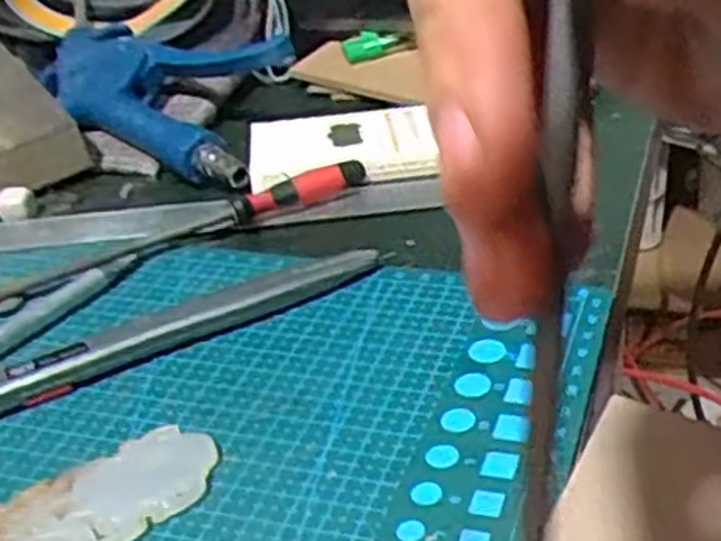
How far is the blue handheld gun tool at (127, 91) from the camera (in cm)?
46.4
